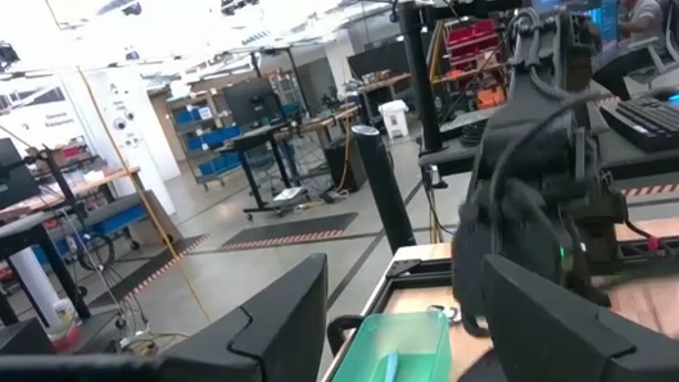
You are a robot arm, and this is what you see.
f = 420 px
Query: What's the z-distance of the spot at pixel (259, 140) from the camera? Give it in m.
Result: about 4.549 m
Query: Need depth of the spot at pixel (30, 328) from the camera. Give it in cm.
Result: about 215.7 cm
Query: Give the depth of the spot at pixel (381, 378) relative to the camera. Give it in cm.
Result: about 57.2 cm
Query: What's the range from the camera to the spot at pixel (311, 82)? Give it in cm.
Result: about 600.6 cm
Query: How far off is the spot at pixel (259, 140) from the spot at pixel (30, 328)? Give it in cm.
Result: about 278.0 cm
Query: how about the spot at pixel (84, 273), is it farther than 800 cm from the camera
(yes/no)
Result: no
